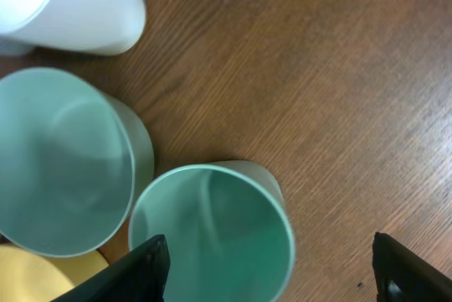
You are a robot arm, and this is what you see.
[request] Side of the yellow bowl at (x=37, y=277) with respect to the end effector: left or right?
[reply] Left.
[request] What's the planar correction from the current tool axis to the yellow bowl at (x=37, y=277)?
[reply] Left 0.196 m, then down 0.125 m.
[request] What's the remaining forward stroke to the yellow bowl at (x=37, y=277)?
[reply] Approximately 0.092 m.
